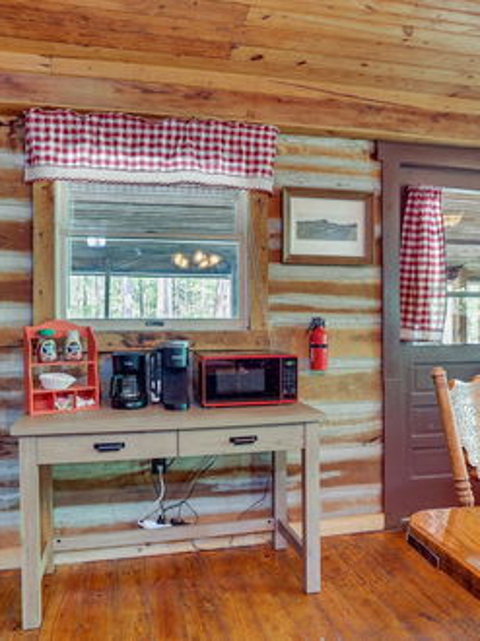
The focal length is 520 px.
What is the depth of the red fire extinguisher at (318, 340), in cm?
274.4
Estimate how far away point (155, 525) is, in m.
2.590
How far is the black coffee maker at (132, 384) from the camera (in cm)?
235.0
